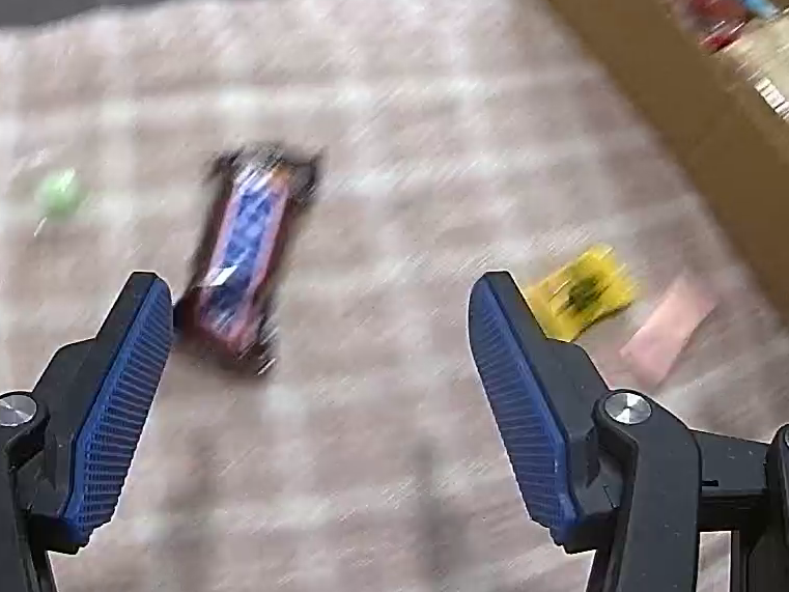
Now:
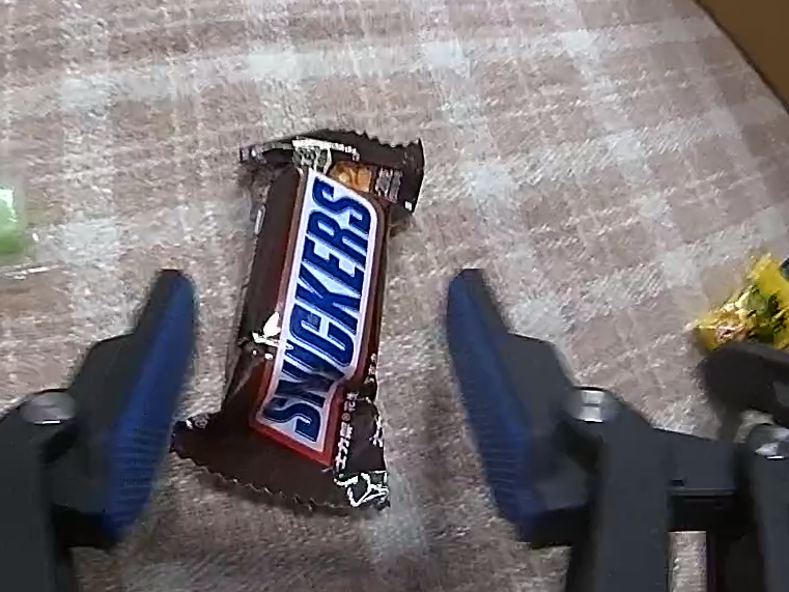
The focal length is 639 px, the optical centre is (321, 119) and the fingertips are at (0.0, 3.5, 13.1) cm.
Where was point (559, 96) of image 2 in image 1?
[439, 125]
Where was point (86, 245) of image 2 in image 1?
[114, 212]
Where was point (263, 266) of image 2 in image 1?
[210, 232]
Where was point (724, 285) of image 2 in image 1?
[550, 266]
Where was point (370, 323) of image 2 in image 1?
[267, 268]
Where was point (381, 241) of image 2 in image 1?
[282, 218]
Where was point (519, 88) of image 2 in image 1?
[409, 119]
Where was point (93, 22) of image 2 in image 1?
[125, 69]
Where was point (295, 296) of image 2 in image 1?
[224, 242]
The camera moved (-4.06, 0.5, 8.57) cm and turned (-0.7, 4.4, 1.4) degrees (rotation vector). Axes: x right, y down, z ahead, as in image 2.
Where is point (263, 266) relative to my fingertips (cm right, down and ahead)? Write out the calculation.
In image 1: (210, 232)
Lens distortion: small
Without the rotation = (210, 232) rotated by (0.7, -4.4, -1.4) degrees = (162, 229)
Shift in x = 162 − 263 = -101 px
Pixels from centre = 162 − 321 = -159 px
Depth = (focal length × move right − pixels from centre × move ahead) ÷ shift = (639 × (-4.06) − (-159) × 8.57) ÷ (-101) = (-2594.34 − (-1362.63)) ÷ (-101) = -1231.71 ÷ (-101) = 12.2 cm
Right of the camera = (x − centre x) × depth ÷ focal length = (263 − 321) × 12.2 ÷ 639 = -1.1 cm
Down from the camera = (y − centre y) × depth ÷ focal length = (266 − 119) × 12.2 ÷ 639 = 2.8 cm
From the fingertips = (right, down, depth) − fingertips = (-1.1, 2.8, 12.2) − (0.0, 3.5, 13.1) = (-1.1, -0.7, -0.9) cm
Would the fingertips close on that exact spot? yes
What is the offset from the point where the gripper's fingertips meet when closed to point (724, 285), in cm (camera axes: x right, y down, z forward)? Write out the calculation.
In image 1: (550, 266)
Lens distortion: too large to triangulate
Estimated depth ≈ 15.2 cm
Right of the camera ≈ 11.5 cm
Down from the camera ≈ 4.8 cm
From the fingertips = (right, down, depth) − fingertips = (11.5, 4.8, 15.2) − (0.0, 3.5, 13.1) = (11.5, 1.3, 2.1) cm
Would the fingertips close on that exact spot? no
